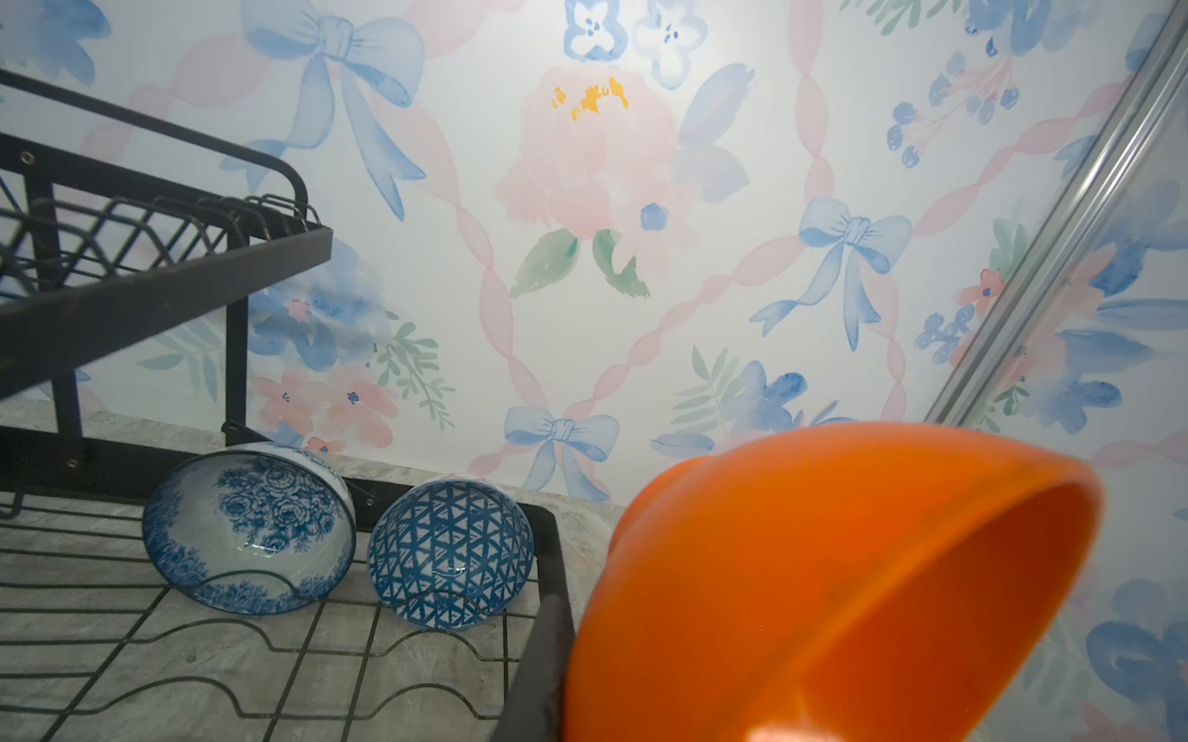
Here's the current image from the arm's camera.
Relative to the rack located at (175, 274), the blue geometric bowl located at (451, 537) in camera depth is farther.
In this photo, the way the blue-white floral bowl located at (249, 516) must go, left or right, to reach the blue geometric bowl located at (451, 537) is right.
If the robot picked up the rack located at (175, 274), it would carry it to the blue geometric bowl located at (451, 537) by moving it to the right in the frame.
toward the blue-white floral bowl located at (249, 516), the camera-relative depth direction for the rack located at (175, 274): farther
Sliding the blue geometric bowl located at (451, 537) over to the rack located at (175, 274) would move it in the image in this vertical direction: up.
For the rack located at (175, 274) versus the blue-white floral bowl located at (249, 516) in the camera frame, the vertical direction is up.
